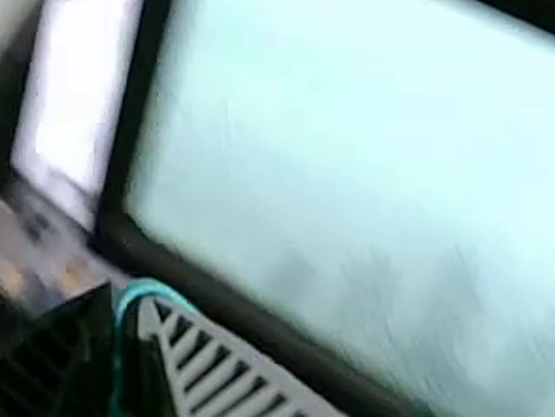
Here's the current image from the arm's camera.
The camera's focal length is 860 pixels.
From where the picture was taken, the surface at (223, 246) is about 1.008 m away.
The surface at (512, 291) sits 0.880 m from the camera.
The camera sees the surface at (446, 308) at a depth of 0.918 m.
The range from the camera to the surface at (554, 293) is 0.863 m.
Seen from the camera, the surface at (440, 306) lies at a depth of 0.919 m.
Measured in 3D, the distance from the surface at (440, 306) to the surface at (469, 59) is 0.261 m.
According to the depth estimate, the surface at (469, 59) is 0.807 m from the camera.
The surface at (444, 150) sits 0.852 m from the camera.
